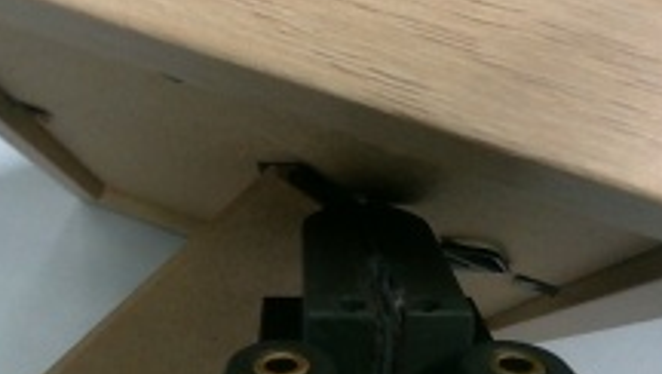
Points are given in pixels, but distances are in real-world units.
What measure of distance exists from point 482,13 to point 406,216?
1.52 inches

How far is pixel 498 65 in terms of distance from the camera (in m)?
0.060

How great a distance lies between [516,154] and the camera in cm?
5.8

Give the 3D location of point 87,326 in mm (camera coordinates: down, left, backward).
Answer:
(34, 60, -158)

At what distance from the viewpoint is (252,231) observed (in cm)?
10.3

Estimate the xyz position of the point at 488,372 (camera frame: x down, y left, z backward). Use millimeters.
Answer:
(19, -16, -67)

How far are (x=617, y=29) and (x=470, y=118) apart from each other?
0.65 inches

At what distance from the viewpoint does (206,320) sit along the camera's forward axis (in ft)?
0.346

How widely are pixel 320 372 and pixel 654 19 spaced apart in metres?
0.045

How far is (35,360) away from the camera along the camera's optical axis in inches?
5.92

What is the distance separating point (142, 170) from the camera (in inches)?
5.57

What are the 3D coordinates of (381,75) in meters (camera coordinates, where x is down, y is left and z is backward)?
(-0.010, -0.004, -0.059)

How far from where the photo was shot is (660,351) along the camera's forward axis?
0.178 meters

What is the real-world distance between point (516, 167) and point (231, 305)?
59 millimetres

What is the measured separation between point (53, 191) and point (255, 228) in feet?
0.335

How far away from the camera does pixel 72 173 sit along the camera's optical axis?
15.7cm

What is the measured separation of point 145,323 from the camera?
108 mm

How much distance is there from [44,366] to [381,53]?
0.127 meters
